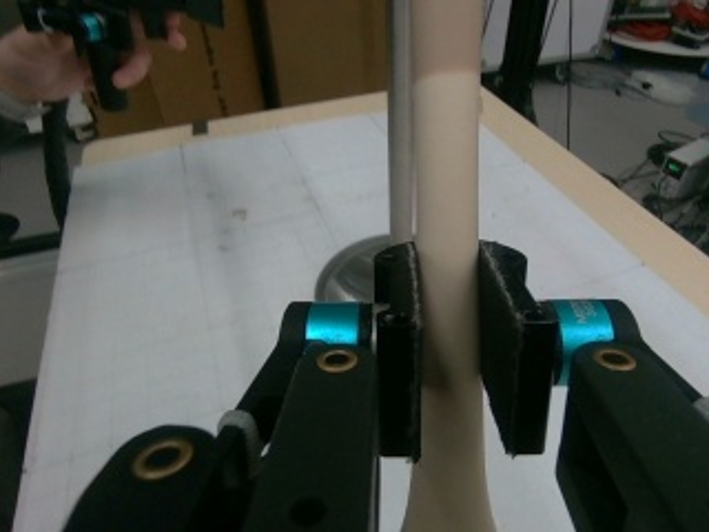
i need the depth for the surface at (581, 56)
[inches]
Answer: 91.4 in.
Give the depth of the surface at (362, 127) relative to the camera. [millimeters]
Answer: 648 mm.
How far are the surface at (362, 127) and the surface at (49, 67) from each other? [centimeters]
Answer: 34.7 cm.
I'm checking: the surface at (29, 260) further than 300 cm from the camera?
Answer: No.
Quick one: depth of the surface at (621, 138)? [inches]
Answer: 75.5 in.
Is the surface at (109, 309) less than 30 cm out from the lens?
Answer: No.
